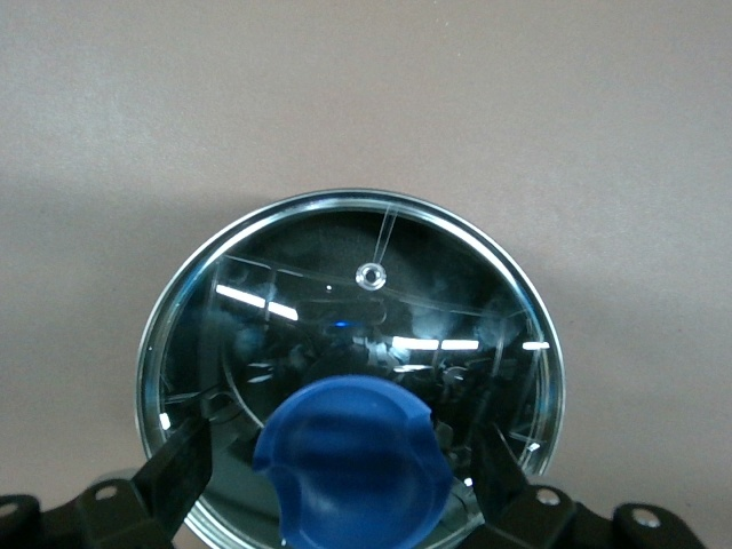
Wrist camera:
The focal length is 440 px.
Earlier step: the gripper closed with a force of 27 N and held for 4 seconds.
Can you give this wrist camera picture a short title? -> Gripper Over a Glass Lid
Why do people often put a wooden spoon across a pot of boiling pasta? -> It can help stop the foam from boiling over.
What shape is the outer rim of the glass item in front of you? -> The outer rim is round.
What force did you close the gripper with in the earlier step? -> I closed the gripper with a force of 27 N.
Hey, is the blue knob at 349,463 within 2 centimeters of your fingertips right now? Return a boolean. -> false
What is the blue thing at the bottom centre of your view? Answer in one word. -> Knob
